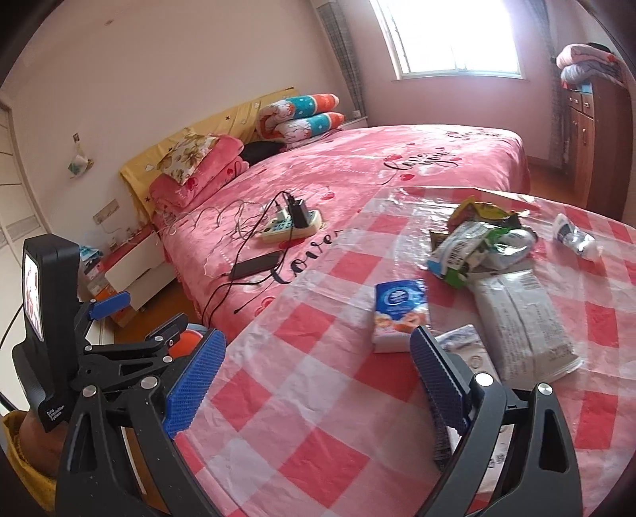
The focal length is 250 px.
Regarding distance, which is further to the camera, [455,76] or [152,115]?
[455,76]

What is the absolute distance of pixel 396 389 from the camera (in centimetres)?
18.2

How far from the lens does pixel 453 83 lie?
5.460ft

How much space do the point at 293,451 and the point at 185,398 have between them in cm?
14.5

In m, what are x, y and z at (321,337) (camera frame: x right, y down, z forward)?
(0.001, 0.079, 0.254)

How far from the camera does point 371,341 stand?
23.1 cm

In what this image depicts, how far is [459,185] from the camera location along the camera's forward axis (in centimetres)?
58.4

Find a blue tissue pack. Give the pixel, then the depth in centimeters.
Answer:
(399, 314), 21.3 centimeters

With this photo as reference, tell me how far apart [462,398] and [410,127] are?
1838mm

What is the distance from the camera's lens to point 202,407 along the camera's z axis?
8.43 inches

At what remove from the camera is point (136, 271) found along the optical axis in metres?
1.35

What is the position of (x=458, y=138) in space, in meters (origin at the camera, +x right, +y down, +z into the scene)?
(0.711, -0.640, 0.994)

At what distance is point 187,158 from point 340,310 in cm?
152.2

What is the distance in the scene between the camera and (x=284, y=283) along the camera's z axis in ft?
1.62

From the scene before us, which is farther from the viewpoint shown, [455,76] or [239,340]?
[455,76]

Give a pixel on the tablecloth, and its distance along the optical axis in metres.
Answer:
[298,398], 0.203 metres

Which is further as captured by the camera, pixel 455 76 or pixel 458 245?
pixel 455 76

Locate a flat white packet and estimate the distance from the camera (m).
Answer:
(520, 318), 0.160 m

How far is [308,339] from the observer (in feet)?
0.84

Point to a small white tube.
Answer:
(576, 239)

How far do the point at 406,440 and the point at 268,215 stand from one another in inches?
32.05
